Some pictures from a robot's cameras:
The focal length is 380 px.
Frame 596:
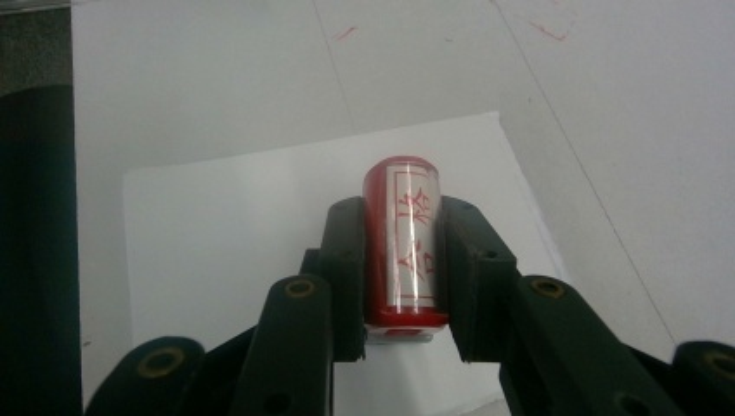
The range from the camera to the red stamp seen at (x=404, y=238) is 0.09 meters.
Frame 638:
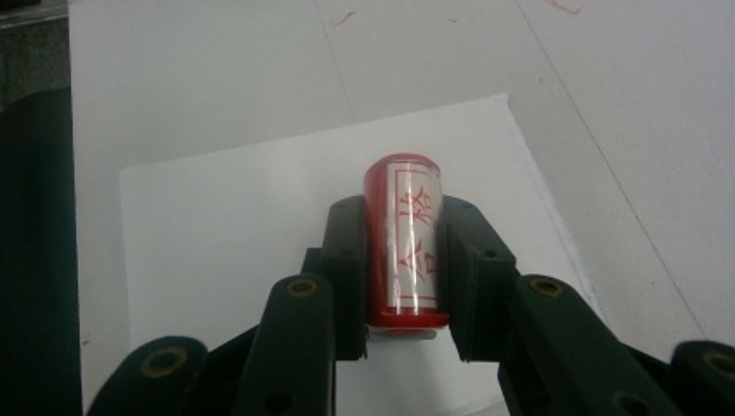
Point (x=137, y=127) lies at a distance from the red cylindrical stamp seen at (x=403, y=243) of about 0.12 meters.
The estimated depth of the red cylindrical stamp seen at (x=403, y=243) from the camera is 0.09 meters.
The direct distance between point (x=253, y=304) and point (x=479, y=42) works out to 0.14 meters.
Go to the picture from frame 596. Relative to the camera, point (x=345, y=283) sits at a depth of 0.07 meters.
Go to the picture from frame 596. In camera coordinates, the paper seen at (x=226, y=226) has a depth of 0.14 meters.
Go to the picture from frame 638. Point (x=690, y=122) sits 0.16 meters from the camera.
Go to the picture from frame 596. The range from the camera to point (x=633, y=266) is 0.15 meters.
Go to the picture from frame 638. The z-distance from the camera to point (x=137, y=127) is 0.15 meters.
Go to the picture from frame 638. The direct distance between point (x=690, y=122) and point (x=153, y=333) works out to 0.22 meters.
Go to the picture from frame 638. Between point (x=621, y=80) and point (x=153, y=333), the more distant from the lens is point (x=621, y=80).
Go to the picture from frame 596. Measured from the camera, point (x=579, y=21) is 0.20 meters away.
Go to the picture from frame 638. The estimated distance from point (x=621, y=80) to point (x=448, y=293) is 0.14 meters.
